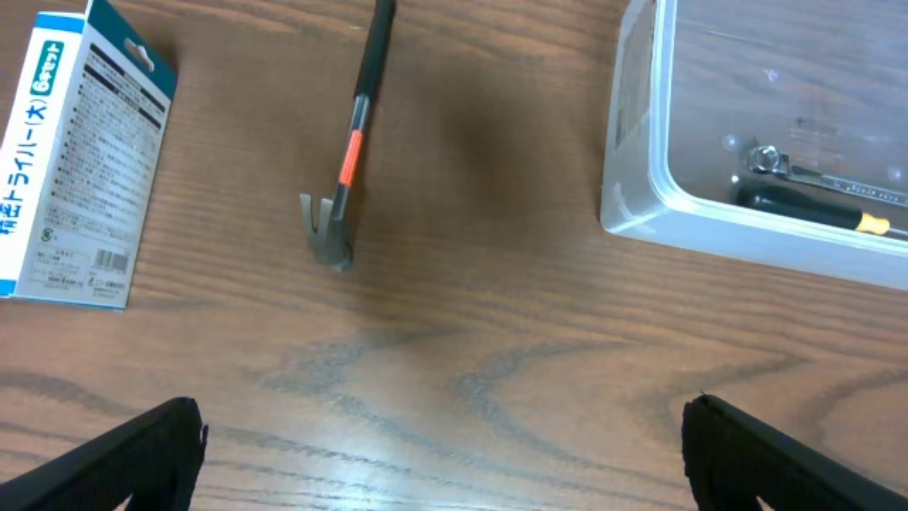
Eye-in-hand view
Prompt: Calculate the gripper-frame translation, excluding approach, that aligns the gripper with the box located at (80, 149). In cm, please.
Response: left 18.0 cm and up 2.2 cm

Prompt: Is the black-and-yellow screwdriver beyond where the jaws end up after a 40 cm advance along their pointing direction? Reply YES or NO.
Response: NO

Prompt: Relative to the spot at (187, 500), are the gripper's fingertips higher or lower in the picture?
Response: higher

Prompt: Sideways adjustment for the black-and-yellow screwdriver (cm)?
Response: right 21.6 cm

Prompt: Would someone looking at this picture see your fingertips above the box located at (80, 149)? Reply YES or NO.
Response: NO

